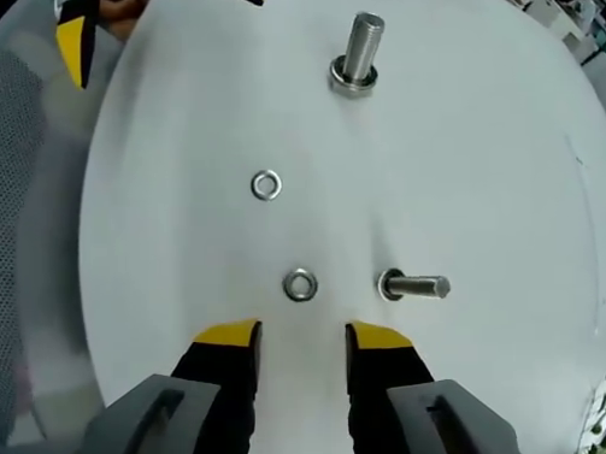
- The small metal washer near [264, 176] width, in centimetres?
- 2 cm
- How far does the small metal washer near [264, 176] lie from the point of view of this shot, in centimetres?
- 16 cm
